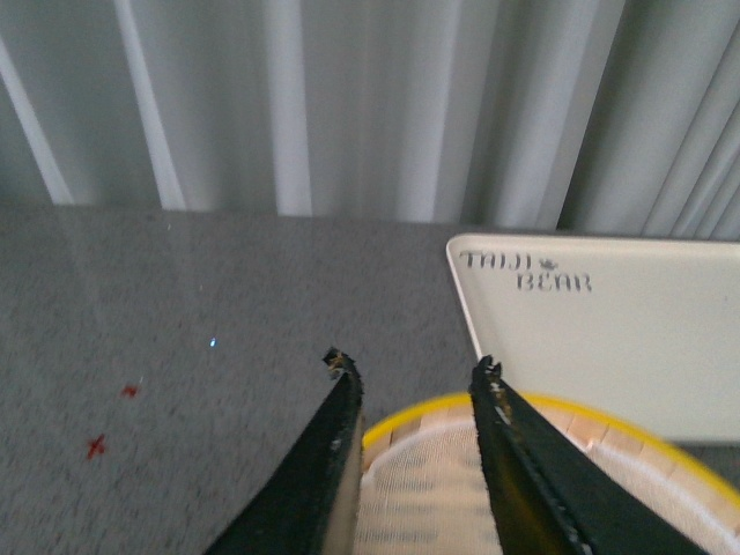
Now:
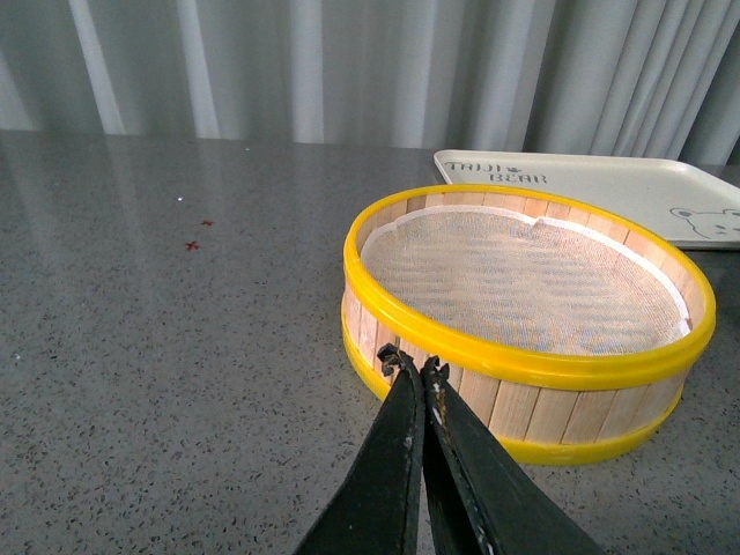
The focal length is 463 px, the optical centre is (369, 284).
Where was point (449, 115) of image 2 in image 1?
[465, 185]
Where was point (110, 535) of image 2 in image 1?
out of view
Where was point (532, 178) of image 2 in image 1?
[572, 282]
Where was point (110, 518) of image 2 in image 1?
out of view
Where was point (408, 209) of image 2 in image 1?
[394, 438]
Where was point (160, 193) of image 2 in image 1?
[84, 323]
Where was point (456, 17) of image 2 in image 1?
[475, 72]
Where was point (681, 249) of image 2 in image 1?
out of view
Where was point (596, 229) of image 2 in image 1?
[690, 489]
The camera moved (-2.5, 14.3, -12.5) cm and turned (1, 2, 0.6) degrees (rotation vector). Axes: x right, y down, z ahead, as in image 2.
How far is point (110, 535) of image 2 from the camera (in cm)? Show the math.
Match in image 1: out of view, so can't triangulate
Depth by eye ≈ 18.7 cm
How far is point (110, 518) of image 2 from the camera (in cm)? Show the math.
Match in image 1: out of view, so can't triangulate
Depth by eye ≈ 19.3 cm
